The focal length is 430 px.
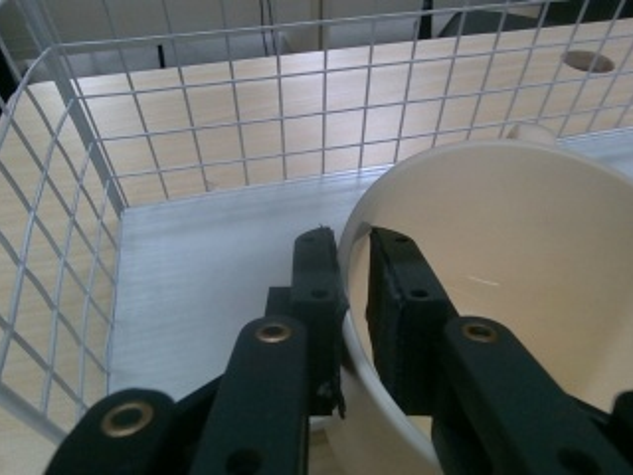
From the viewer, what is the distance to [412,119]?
34.3 cm

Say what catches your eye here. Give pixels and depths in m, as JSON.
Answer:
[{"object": "cup", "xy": [560, 297], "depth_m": 0.170}]

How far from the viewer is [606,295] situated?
0.15 meters

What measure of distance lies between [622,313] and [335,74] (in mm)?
320

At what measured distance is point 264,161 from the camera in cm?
30.7

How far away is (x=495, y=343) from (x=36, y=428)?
0.442 feet

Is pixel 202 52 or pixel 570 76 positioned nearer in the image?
pixel 570 76

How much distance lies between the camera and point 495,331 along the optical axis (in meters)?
0.07

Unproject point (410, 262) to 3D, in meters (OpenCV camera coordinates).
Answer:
(0.019, 0.005, 0.090)

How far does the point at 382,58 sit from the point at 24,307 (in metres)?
0.36

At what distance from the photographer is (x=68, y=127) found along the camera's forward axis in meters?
0.34

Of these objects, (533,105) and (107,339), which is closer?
(107,339)

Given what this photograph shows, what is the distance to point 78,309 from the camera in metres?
0.23

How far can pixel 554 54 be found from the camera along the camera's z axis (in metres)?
0.43

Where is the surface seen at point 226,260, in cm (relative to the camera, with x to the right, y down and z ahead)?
(-4.9, 1.2, 23.4)

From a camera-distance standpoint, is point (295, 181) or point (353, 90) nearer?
point (295, 181)

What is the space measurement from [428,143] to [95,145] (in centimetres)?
22.3

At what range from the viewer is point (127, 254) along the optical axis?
236mm
